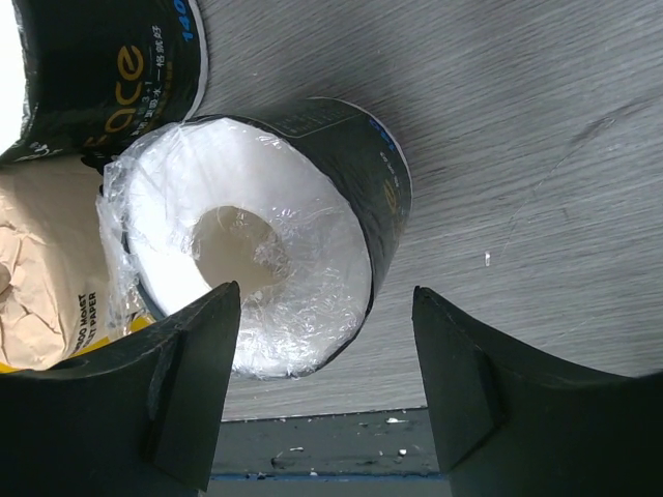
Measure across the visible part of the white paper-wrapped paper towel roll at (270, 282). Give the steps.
Real size ≈ 9.3 cm
Opposite edges: (239, 116), (288, 375)
Size in pixels = √((288 - 239)² + (375 - 116)²) = 264 px
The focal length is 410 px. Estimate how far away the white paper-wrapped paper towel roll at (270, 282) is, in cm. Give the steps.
Distance = focal length × real size / size in pixels = 410 × 9.3 / 264 = 14.4 cm
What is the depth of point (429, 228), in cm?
22.4
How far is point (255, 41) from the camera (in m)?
0.216
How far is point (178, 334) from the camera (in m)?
0.095
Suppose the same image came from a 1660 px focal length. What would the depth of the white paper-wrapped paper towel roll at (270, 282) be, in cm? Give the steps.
Distance = focal length × real size / size in pixels = 1660 × 9.3 / 264 = 58.5 cm
